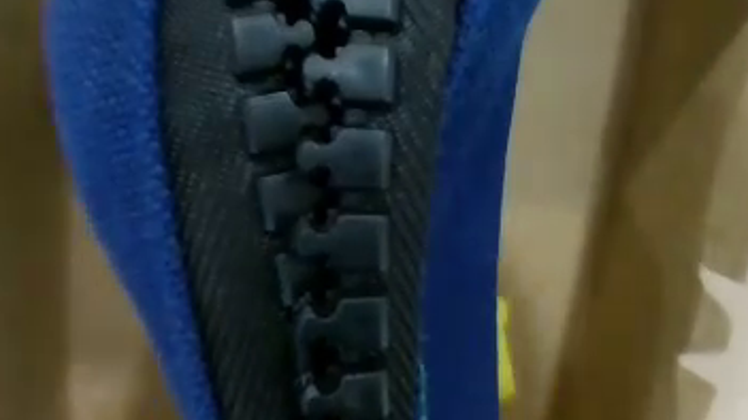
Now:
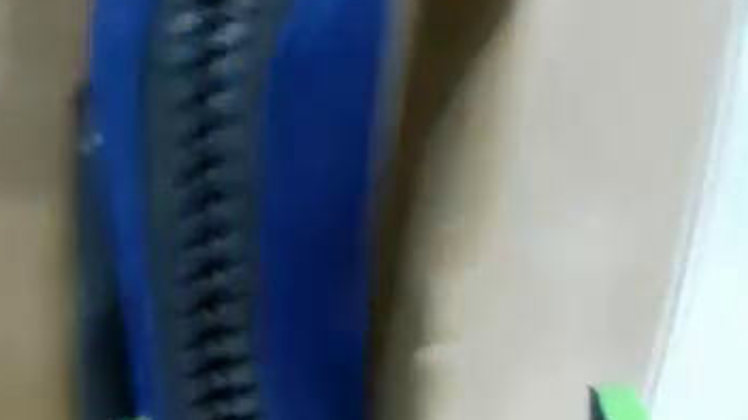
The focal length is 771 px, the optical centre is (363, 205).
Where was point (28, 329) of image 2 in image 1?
hidden
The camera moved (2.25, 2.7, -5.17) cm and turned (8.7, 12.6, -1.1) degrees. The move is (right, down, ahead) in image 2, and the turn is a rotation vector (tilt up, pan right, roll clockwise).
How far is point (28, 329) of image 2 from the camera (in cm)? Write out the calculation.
Match in image 1: hidden, so can't triangulate
Depth ≈ 27.7 cm
